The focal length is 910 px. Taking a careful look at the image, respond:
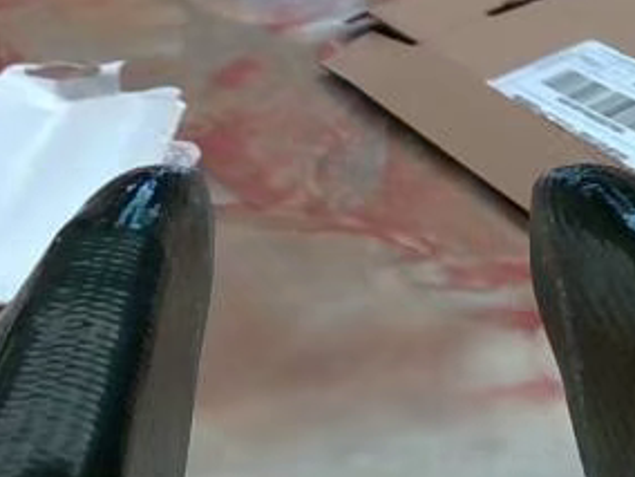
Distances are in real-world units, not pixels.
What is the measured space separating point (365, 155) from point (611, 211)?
0.724 feet

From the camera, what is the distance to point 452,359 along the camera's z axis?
0.735 ft

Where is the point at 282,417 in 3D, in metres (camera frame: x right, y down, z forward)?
(-0.008, 0.040, 0.216)

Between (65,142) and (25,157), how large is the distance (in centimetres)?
1.4

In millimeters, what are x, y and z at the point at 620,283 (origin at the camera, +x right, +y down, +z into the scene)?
(25, 4, 78)

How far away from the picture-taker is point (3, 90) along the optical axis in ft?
1.027

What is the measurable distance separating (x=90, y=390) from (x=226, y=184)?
239 millimetres

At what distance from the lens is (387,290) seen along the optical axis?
0.247 metres

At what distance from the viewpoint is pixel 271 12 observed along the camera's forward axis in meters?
0.410

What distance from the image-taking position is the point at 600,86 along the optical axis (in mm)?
312

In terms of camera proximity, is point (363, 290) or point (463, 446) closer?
point (463, 446)

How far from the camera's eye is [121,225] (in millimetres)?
78

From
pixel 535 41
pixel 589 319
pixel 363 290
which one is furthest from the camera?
pixel 535 41

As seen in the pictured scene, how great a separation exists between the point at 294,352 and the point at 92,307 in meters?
0.167

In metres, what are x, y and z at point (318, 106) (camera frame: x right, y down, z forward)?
(0.000, -0.048, 0.333)

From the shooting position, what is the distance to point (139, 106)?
301 mm

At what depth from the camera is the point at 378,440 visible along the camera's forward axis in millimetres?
208

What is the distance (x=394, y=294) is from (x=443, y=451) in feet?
0.174

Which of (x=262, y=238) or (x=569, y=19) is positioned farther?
(x=569, y=19)

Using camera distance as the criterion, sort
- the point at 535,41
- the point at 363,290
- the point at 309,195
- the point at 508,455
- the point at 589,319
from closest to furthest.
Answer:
the point at 589,319 → the point at 508,455 → the point at 363,290 → the point at 309,195 → the point at 535,41

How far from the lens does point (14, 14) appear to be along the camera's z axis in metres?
0.456
